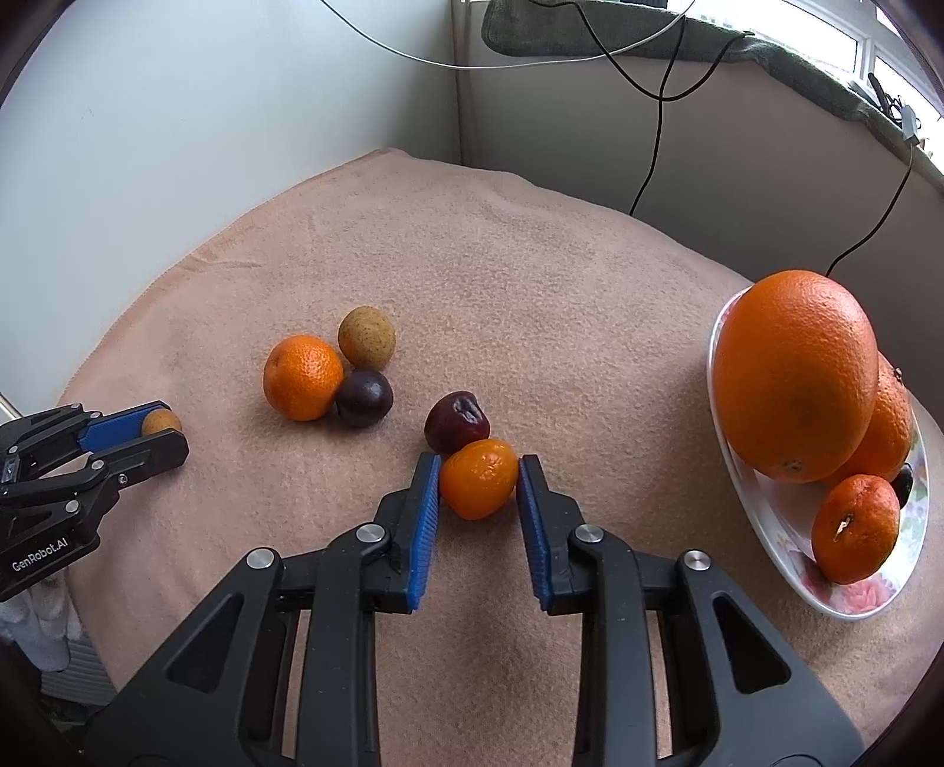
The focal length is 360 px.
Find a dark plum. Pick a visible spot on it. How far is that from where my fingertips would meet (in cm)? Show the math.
Where the fingertips would meet: at (477, 472), depth ≈ 12.9 cm
Dark plum: at (456, 422), depth ≈ 12.9 cm
Forward = object depth − fingertip depth = 12.9 − 12.9 = 0.0 cm
Right of the fingertips ≈ -0.7 cm
Down from the fingertips ≈ -1.9 cm
Distance = √(forward² + right² + down²) = √(0.0² + (-0.7)² + (-1.9)²) = 2.0 cm
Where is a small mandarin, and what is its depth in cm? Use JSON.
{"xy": [479, 479], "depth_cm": 11.1}
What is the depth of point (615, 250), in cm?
21.1
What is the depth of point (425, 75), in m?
0.331
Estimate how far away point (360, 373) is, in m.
0.145
